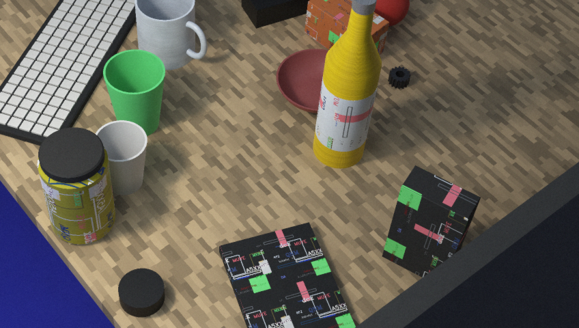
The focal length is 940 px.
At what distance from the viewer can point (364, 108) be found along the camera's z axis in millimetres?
1285

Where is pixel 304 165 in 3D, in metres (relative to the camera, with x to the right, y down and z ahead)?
(0.023, 0.003, 1.380)

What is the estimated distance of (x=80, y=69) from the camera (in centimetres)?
144.3

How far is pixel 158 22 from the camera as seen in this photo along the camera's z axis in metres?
1.398

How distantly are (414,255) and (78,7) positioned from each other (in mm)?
690

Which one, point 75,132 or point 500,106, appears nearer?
point 75,132

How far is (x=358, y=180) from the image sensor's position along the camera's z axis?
137.1cm

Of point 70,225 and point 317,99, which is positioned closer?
point 70,225

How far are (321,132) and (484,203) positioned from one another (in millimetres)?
258

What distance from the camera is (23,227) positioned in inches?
91.05

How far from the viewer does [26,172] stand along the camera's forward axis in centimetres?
133.7

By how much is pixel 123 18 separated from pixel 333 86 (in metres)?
0.441

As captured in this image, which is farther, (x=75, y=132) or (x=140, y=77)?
(x=140, y=77)

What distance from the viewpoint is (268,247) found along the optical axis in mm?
1270

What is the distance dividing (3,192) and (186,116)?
1115 mm

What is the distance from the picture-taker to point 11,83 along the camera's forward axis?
141.8 centimetres

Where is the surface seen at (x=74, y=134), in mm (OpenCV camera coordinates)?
(-272, -37, 1192)
